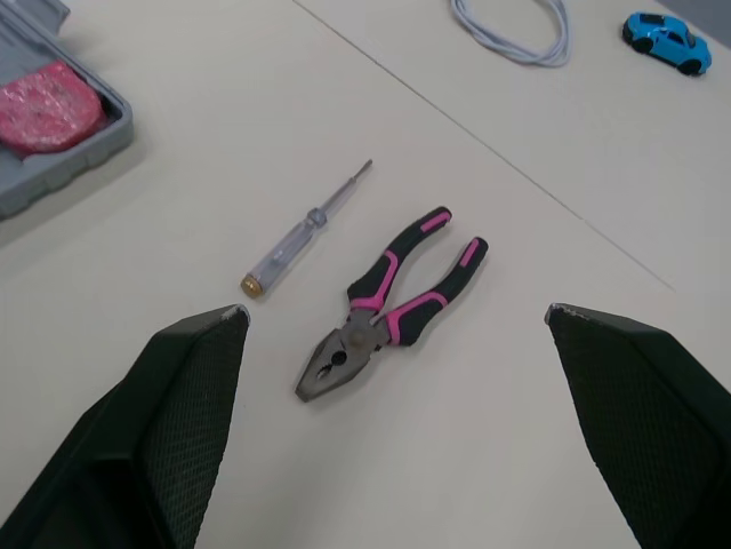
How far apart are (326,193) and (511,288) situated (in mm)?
138

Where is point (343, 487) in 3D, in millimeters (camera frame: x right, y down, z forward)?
(-11, 103, 221)

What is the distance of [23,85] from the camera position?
253 millimetres

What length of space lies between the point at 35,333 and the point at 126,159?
11.3 cm

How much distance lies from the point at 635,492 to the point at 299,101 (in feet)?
1.03

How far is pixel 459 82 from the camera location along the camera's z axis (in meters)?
0.37

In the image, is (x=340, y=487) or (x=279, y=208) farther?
(x=279, y=208)

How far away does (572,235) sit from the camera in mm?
331

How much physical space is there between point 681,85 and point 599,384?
0.52 m

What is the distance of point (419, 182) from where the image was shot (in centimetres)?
31.6

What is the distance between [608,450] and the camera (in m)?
0.08

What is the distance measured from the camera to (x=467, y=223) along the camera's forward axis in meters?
0.31

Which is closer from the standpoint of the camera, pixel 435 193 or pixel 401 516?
pixel 401 516

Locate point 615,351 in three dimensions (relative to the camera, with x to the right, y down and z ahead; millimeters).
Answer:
(43, 12, 77)

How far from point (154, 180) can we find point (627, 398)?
271mm

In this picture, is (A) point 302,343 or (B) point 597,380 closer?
(B) point 597,380

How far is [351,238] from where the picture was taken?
0.28 m

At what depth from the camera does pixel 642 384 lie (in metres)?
0.07

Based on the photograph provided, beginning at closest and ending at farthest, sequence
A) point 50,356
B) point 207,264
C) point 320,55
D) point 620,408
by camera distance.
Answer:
1. point 620,408
2. point 50,356
3. point 207,264
4. point 320,55

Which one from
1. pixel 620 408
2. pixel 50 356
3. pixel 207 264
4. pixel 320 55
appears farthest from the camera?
pixel 320 55

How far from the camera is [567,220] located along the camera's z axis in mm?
335

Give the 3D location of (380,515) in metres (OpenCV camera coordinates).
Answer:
(0.007, 0.116, 0.220)

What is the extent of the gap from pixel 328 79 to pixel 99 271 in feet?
0.70
